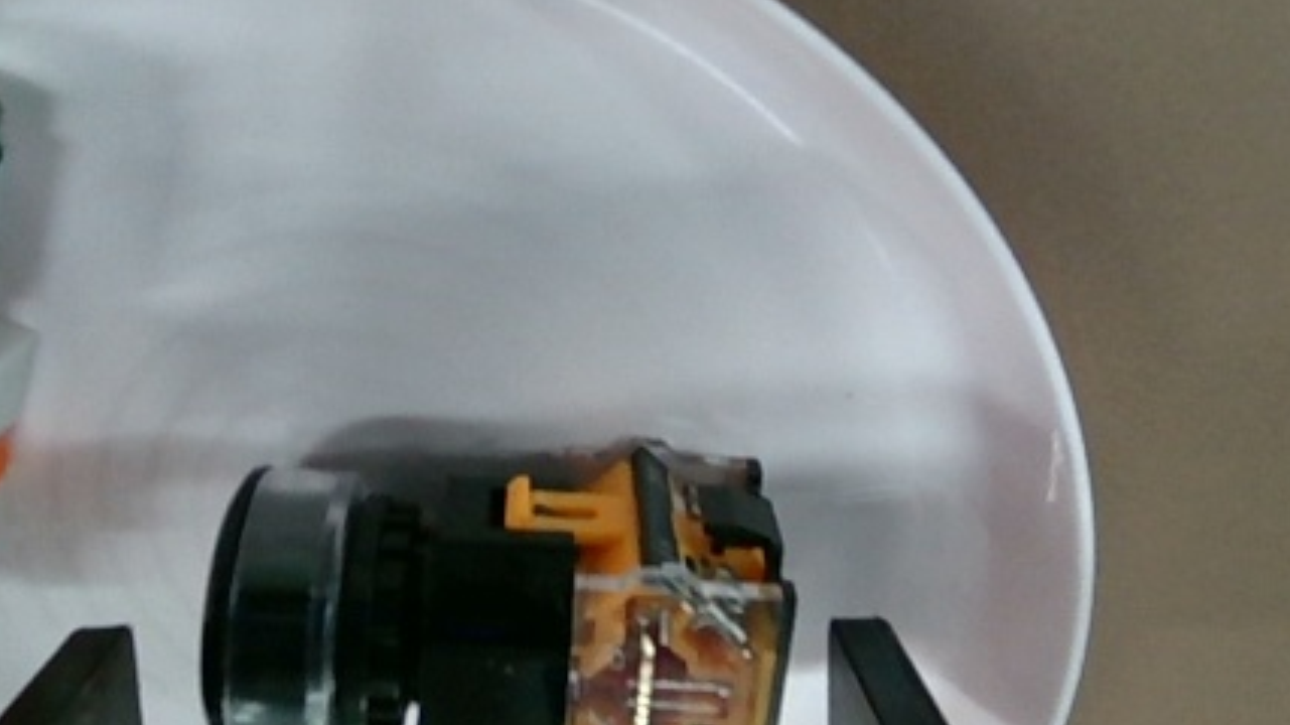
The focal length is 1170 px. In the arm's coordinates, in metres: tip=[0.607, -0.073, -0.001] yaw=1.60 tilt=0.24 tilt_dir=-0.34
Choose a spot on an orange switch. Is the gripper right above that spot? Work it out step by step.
Orange switch: at (509, 632)
Where the gripper would land: (482, 641)
Error right in the image: about 0.007 m
Error up in the image: about 0.022 m
Image right, in the arm's axes = (cos(yaw), sin(yaw)) = (cos(1.60), sin(1.60)) = (-0.029, 1.000)
Image up, in the arm's axes = (-sin(yaw), cos(yaw)) = (-1.000, -0.029)
Move = error right * image right + error up * image up = 0.007 * (-0.029, 1.000) + 0.022 * (-1.000, -0.029) = (-0.022, 0.006) m
Target = tip + move = (0.607, -0.073) + (-0.022, 0.006) = (0.585, -0.067) m
Distance to move = sqrt((-0.022)^2 + 0.006^2) = 0.023 m
Lined up (within 0.02 m)? 0.023 >= 0.02, so no
